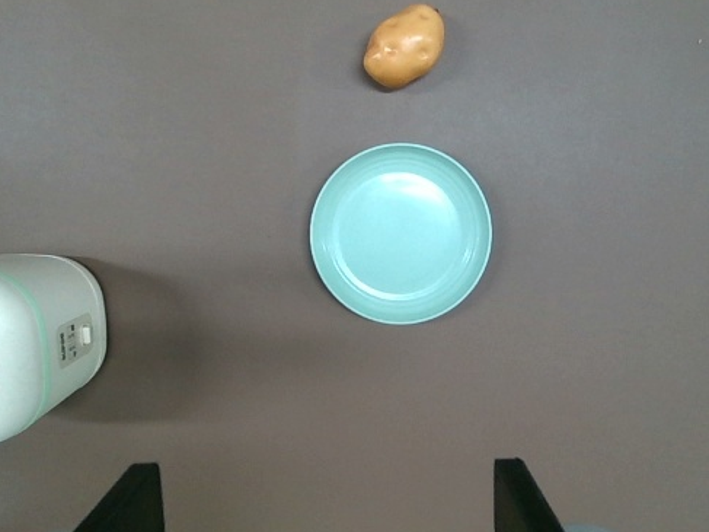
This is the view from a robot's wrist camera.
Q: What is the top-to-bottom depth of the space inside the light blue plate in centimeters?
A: 1.5 centimetres
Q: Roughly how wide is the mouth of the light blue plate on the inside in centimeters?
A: 18.4 centimetres
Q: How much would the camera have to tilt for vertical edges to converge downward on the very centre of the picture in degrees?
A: 8 degrees
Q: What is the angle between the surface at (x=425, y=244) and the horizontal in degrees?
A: 1 degree
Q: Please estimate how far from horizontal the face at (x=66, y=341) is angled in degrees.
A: 88 degrees
